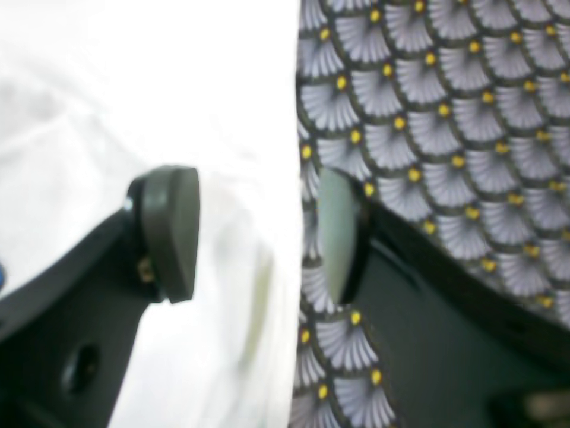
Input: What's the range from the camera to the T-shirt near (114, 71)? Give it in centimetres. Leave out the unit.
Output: 14.9
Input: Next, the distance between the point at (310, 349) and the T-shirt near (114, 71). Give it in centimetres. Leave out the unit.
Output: 16.5
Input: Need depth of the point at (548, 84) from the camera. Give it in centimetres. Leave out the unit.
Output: 20.0
